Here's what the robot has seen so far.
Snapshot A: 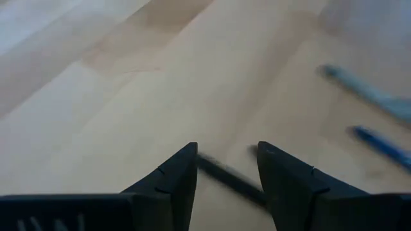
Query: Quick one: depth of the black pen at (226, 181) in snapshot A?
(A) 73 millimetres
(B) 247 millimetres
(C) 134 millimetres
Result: C
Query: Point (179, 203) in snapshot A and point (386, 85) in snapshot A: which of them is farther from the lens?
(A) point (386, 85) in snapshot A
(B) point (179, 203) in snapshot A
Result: A
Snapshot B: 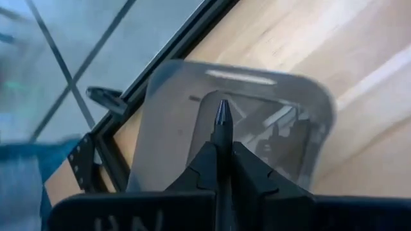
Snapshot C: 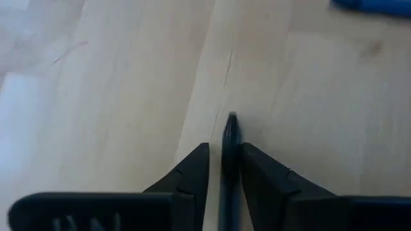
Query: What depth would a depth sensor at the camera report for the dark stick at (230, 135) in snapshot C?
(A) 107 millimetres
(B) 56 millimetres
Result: A
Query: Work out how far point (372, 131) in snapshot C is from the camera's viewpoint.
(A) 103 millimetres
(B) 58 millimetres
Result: A
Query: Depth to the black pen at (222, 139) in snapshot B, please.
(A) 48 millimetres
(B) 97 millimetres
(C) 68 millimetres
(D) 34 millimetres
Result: B
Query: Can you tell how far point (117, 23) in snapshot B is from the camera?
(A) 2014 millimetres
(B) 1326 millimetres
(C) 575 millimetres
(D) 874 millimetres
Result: B
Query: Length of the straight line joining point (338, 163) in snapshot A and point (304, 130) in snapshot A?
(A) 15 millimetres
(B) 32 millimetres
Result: B
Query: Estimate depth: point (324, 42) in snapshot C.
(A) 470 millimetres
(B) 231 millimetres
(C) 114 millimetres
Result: C
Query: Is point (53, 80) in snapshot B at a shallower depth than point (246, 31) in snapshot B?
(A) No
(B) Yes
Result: A
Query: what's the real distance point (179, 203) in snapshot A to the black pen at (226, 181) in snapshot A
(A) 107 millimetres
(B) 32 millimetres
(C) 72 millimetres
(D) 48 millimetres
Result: C
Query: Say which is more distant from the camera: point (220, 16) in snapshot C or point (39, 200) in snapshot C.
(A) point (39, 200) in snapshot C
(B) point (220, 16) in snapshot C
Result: B
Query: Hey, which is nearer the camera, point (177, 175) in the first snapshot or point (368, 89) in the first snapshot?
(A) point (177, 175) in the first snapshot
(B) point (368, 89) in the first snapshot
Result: A
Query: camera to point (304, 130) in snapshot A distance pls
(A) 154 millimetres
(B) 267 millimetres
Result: A
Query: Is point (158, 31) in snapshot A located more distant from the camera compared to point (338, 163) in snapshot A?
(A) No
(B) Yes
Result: B
